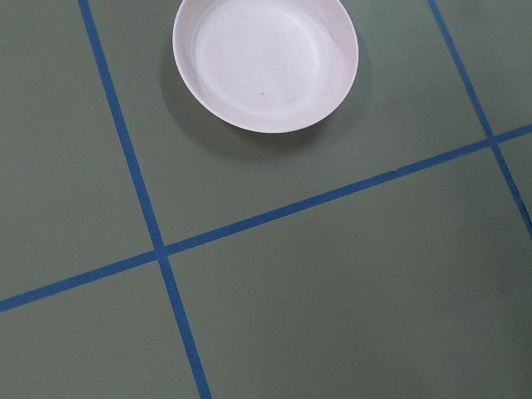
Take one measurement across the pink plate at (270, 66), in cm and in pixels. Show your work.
True span ≈ 19.2 cm
Opposite edges: (178, 66), (357, 66)
Apparent span = 357 - 178 = 179 px
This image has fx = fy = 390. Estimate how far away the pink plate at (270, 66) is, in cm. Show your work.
Distance = focal length × true span / apparent span = 390 × 19.2 / 179 = 41.8 cm
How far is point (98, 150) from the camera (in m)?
0.39
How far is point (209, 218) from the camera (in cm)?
39.9
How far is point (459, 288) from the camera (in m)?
0.42
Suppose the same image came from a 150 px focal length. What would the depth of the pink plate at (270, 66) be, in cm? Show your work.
Distance = focal length × true span / apparent span = 150 × 19.2 / 179 = 16.1 cm
